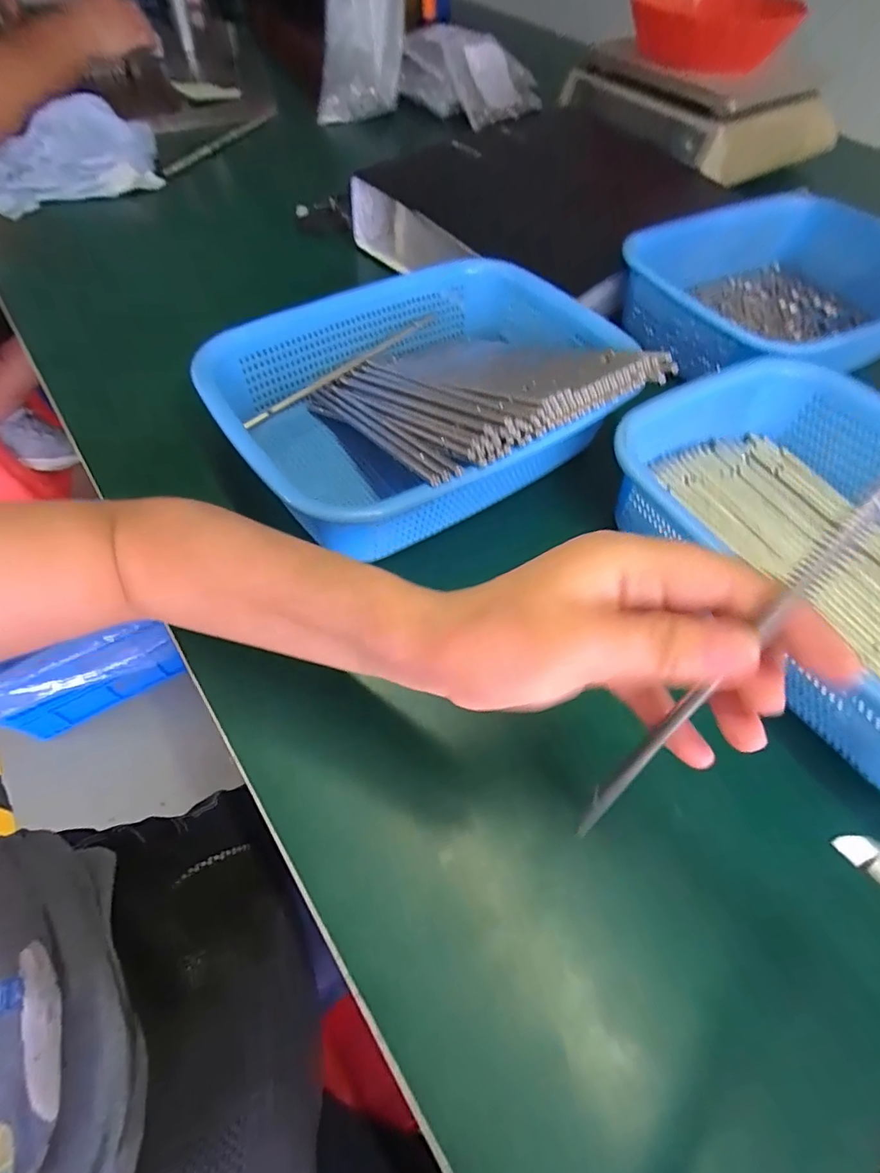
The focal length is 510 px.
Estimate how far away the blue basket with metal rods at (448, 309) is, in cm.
37.6
